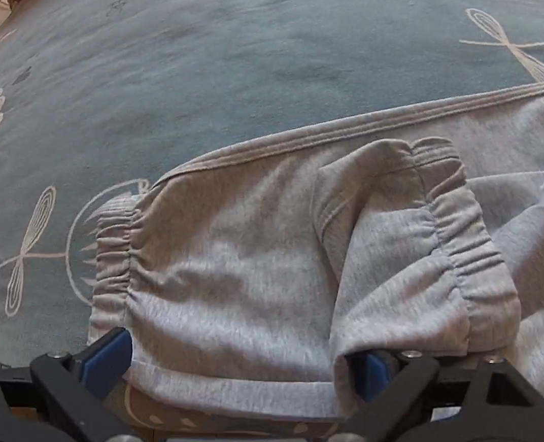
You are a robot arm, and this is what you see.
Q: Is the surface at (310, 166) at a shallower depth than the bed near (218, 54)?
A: yes
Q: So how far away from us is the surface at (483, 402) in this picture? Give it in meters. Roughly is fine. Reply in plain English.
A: The z-distance from the camera to the surface at (483, 402) is 0.07 meters.
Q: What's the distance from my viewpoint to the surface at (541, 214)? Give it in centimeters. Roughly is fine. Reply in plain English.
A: The surface at (541, 214) appears at a camera distance of 15 centimeters.
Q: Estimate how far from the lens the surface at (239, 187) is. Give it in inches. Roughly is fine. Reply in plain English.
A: Relative to the camera, the surface at (239, 187) sits at a depth of 10 inches.
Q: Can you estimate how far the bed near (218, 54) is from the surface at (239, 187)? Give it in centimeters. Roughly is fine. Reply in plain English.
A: Straight-line distance, the surface at (239, 187) to the bed near (218, 54): 16 centimeters.
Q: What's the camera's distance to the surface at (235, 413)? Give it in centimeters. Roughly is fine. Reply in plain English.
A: Measured from the camera, the surface at (235, 413) is 18 centimeters away.
